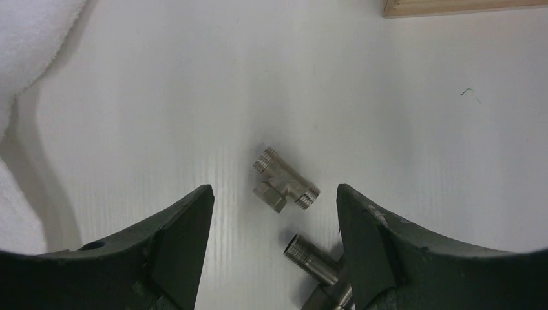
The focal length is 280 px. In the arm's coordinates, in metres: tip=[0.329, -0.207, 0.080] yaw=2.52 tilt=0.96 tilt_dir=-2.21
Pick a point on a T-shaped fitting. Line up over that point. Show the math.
T-shaped fitting: at (284, 184)
Going straight down, the gripper lands at: (274, 187)
Offset right in the picture ≈ 0.007 m
Offset up in the picture ≈ 0.002 m
Picture right, in the arm's axes = (cos(yaw), sin(yaw)) = (cos(2.52), sin(2.52)) = (-0.813, 0.582)
Picture up, in the arm's axes = (-sin(yaw), cos(yaw)) = (-0.582, -0.813)
Move = offset right · picture right + offset up · picture up = 0.007 · (-0.813, 0.582) + 0.002 · (-0.582, -0.813) = (-0.007, 0.002) m
New position = tip + move = (0.329, -0.207) + (-0.007, 0.002) = (0.322, -0.205) m
Distance to move = √((-0.007)² + 0.002²) = 0.007 m
Lined up to begin with (within 0.02 m)? 0.007 < 0.02, so yes
